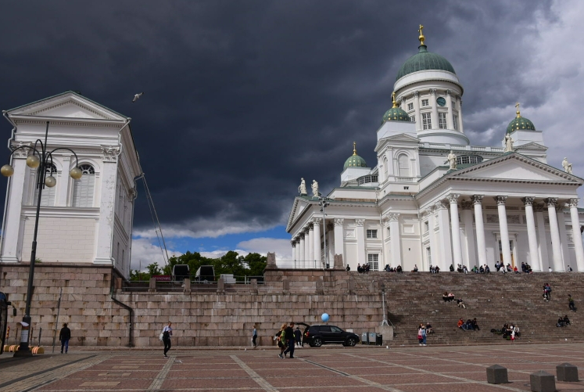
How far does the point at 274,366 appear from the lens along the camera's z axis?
62.1 ft

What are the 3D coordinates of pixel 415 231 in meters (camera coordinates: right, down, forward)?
(14.00, 4.07, 62.15)

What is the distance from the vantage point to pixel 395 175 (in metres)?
64.5

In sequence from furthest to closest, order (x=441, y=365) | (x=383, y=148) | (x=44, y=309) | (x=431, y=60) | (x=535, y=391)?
(x=431, y=60) > (x=383, y=148) > (x=44, y=309) > (x=441, y=365) > (x=535, y=391)

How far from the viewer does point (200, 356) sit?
24.4 m

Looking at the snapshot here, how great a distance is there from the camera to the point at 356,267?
63.8 meters

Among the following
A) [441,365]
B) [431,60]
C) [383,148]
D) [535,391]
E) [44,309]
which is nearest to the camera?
[535,391]

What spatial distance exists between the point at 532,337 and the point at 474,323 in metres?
3.73

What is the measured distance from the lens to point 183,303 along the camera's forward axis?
3391 centimetres

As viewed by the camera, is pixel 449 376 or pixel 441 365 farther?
pixel 441 365

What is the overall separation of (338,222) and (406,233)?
787cm

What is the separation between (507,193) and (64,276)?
42143 millimetres

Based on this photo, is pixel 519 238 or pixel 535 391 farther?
pixel 519 238

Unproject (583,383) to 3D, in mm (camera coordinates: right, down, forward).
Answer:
(7147, 4579, 13436)

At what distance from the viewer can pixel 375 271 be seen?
46514mm

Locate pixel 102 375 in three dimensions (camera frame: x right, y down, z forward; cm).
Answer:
(-537, 509, 1565)

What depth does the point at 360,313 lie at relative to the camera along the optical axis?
35377mm

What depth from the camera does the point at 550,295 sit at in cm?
4182

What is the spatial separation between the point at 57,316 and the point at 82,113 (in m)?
13.7

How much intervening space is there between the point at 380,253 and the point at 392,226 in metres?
4.88

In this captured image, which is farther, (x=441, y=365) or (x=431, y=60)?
(x=431, y=60)

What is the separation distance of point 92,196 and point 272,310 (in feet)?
46.3

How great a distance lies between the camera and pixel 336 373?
16.4 meters
